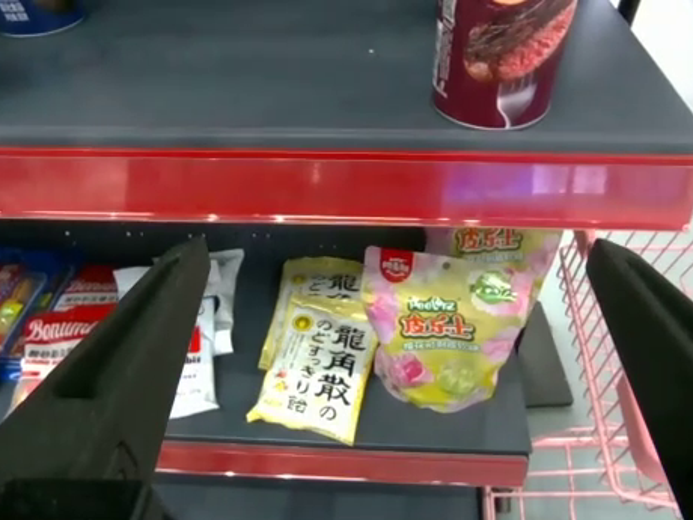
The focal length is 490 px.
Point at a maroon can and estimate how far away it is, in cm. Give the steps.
Pixel: (502, 36)
Edge pixels: (436, 64), (558, 64)
Size in the image = 558 - 436 = 122 px
Actual size ≈ 5.9 cm
Depth = focal length * actual size / size in the image = 490 * 5.9 / 122 = 23.7 cm
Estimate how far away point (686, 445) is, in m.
0.089
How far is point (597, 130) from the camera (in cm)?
25.3
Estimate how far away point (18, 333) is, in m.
0.668
